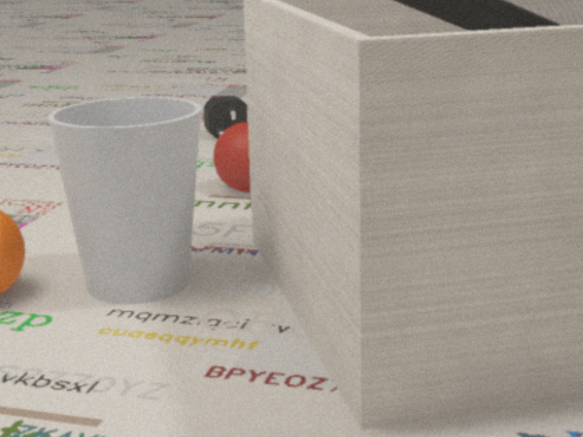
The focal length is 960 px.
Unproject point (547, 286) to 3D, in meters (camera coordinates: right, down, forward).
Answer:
(0.112, 0.030, 0.424)

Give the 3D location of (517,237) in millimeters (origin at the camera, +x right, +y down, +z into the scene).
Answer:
(96, 8, 414)

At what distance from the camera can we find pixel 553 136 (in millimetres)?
403

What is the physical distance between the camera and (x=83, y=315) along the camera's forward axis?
55.1cm

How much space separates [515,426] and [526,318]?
47mm

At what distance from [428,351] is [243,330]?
0.444 ft

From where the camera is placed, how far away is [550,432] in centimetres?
42.0

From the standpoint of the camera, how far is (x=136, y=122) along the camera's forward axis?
1.978ft

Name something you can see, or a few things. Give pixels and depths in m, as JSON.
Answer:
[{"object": "cup", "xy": [131, 193], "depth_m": 0.535}, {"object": "plug", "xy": [224, 114], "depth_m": 0.953}]

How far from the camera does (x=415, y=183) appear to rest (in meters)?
0.396

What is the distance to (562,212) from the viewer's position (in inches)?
16.34

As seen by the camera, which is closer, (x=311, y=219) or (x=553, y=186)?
(x=553, y=186)

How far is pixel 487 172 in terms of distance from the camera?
1.318ft

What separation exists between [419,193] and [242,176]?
0.370 meters

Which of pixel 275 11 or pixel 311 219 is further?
pixel 275 11

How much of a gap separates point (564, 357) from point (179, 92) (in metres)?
0.858

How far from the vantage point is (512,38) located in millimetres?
386
